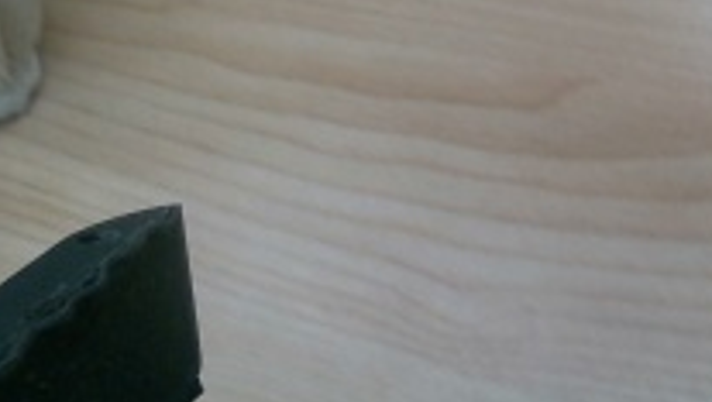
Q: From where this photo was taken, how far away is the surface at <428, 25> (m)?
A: The depth at the surface at <428, 25> is 0.217 m.
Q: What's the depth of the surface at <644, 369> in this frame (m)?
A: Looking through the camera, the surface at <644, 369> is about 0.147 m away.
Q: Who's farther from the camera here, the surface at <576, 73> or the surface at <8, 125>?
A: Between the surface at <576, 73> and the surface at <8, 125>, the more distant from the lens is the surface at <8, 125>.
